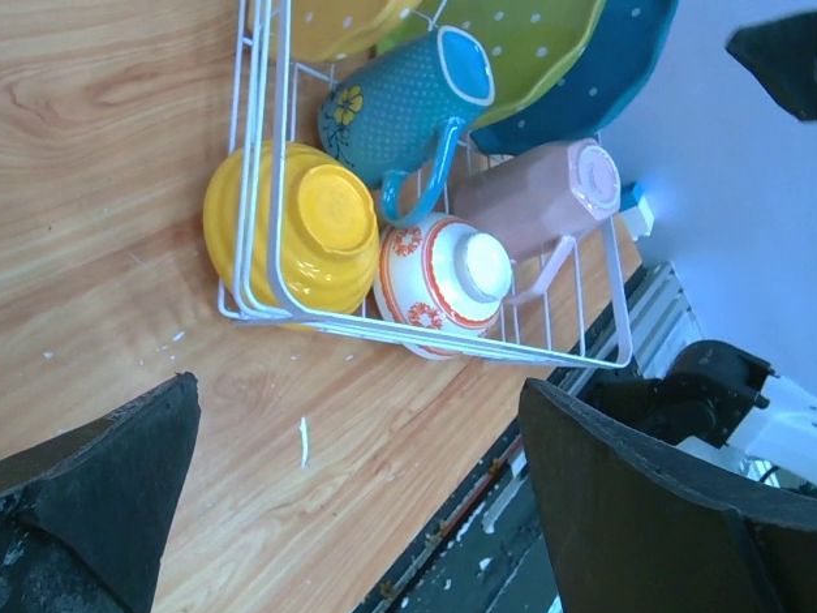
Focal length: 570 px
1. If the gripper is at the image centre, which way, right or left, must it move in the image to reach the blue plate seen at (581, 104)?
right
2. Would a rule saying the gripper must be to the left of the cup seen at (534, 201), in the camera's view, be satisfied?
yes
